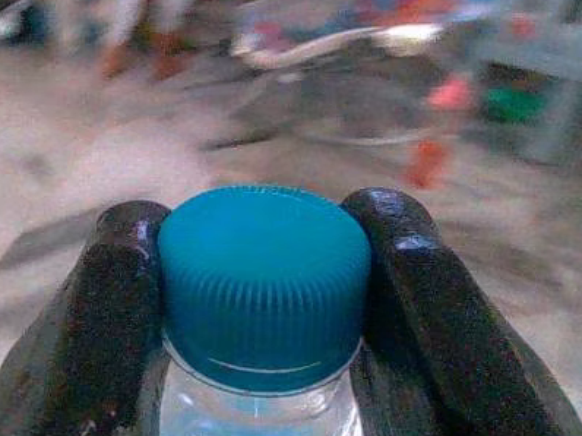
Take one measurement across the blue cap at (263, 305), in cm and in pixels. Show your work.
Actual size ≈ 2.8 cm
Endpoints: (263, 186), (263, 394)
Size in the image = 394 - 186 = 208 px
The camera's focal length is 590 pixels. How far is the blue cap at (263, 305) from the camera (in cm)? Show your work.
Distance = focal length * actual size / size in the image = 590 * 2.8 / 208 = 7.9 cm
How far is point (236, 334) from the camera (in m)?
0.072
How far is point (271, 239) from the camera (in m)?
0.077
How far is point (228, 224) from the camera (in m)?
0.080
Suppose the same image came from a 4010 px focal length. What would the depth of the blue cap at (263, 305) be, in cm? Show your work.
Distance = focal length * actual size / size in the image = 4010 * 2.8 / 208 = 54.0 cm
